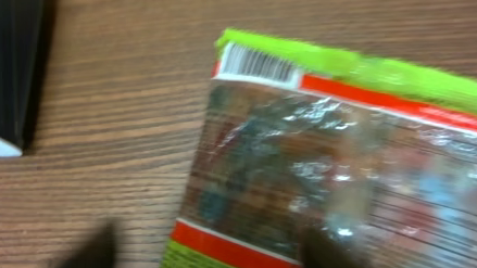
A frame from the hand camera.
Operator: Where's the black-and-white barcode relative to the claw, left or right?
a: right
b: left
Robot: a
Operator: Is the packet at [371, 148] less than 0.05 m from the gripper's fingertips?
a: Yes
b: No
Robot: b
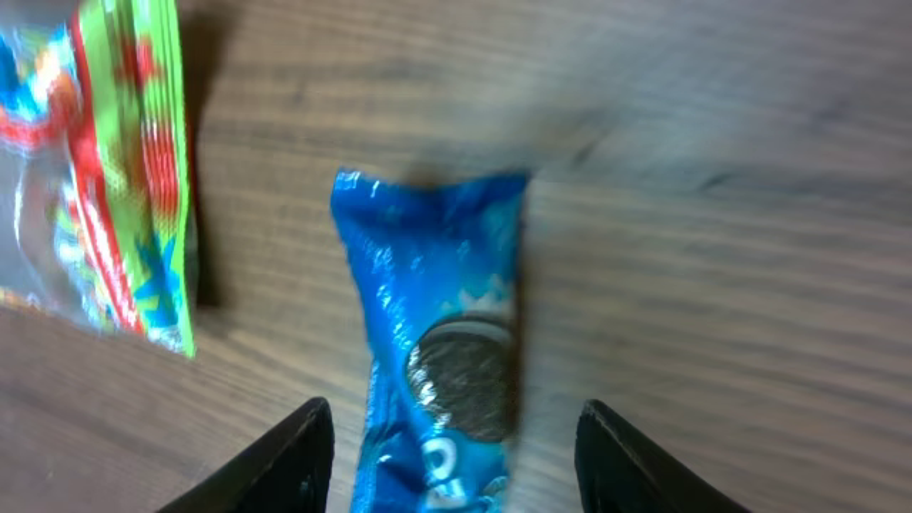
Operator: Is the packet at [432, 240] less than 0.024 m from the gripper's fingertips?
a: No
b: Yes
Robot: a
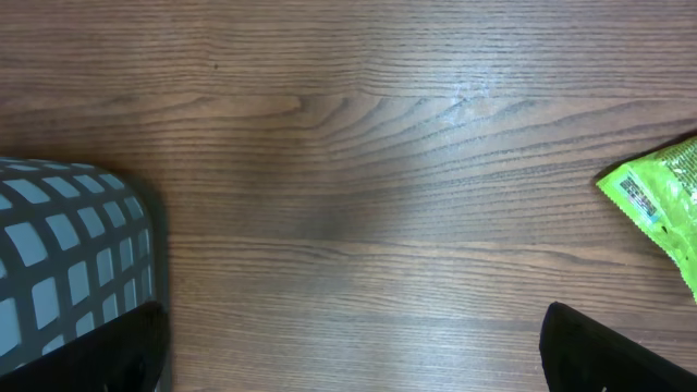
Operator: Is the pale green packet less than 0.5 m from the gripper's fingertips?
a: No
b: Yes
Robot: b
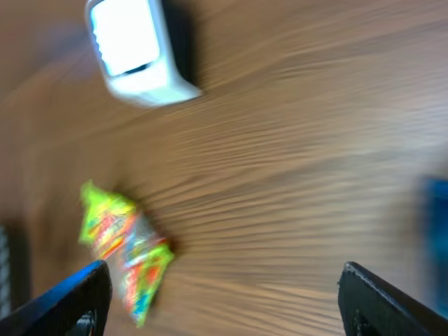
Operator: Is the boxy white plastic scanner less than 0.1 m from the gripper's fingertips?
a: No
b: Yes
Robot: a
